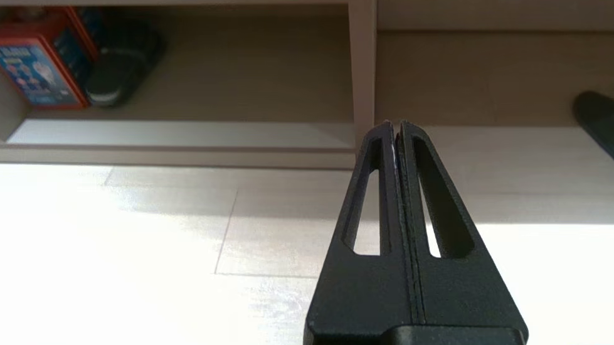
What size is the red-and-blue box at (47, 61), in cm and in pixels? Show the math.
True size ≈ 16.7 cm
Edges: (12, 81), (82, 43)
Size in pixels = √((82 - 12)² + (81 - 43)²) = 80 px
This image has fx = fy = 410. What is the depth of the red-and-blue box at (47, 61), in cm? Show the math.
Depth = focal length × true size / size in pixels = 410 × 16.7 / 80 = 85.6 cm
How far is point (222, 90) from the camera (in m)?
0.991
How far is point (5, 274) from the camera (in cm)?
79.5
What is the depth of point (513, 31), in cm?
121.4
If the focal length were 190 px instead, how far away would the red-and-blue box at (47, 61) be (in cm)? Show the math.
Depth = focal length × true size / size in pixels = 190 × 16.7 / 80 = 39.7 cm
